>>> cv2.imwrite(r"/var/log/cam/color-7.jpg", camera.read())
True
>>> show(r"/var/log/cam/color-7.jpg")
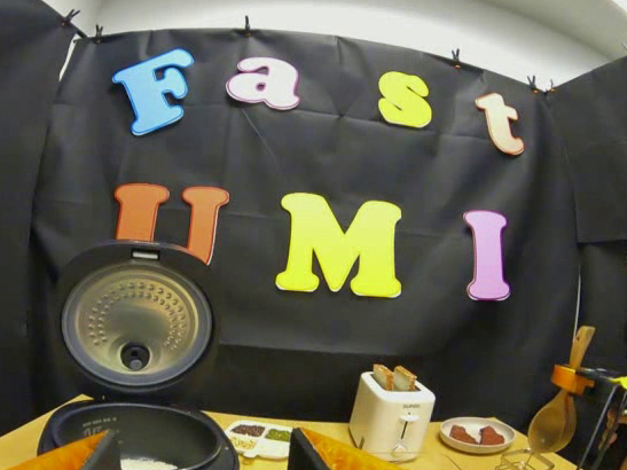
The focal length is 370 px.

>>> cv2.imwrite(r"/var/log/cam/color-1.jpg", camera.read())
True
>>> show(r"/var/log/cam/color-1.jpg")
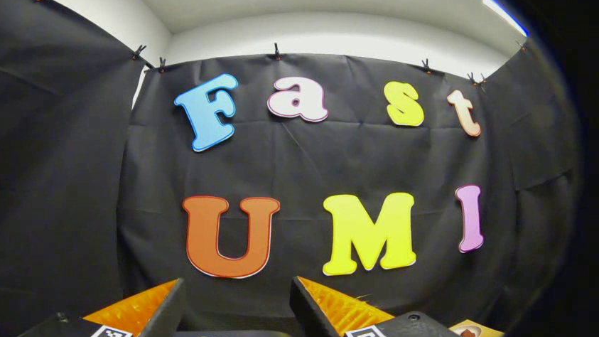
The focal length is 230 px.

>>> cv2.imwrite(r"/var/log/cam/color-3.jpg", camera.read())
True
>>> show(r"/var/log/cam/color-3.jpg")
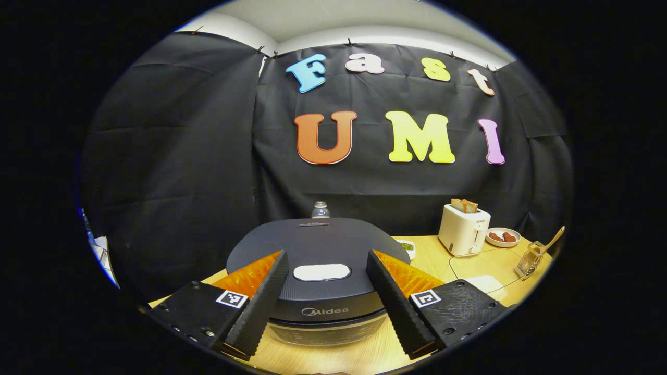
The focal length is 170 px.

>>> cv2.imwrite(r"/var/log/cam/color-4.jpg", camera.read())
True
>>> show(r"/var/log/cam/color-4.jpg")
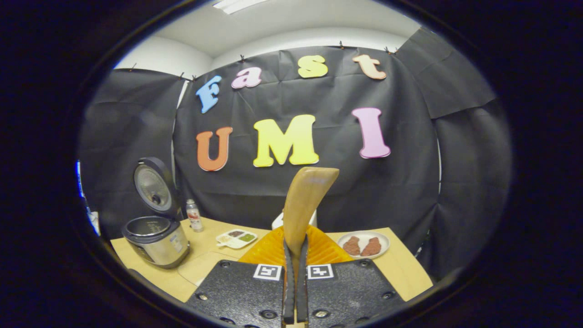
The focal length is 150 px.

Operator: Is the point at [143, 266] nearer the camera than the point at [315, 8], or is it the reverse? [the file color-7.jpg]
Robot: point at [143, 266]
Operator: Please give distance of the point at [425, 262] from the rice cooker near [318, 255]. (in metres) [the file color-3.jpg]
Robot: 0.415
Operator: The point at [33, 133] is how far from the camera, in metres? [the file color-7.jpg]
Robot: 0.807
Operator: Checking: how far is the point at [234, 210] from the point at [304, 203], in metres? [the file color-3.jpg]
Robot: 0.371
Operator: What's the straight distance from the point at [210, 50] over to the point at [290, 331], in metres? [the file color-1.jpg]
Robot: 1.464
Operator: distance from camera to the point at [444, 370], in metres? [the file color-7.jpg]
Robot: 0.933
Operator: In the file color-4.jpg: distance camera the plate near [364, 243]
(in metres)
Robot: 0.445
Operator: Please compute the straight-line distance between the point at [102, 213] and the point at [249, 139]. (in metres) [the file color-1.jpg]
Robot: 0.592
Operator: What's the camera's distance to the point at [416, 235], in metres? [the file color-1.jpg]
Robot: 0.692
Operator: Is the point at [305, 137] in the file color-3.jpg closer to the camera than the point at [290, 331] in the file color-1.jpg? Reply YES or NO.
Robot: NO
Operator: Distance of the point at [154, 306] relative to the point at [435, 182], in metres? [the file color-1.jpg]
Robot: 0.911
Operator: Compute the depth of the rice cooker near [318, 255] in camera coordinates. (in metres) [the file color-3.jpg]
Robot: 0.182
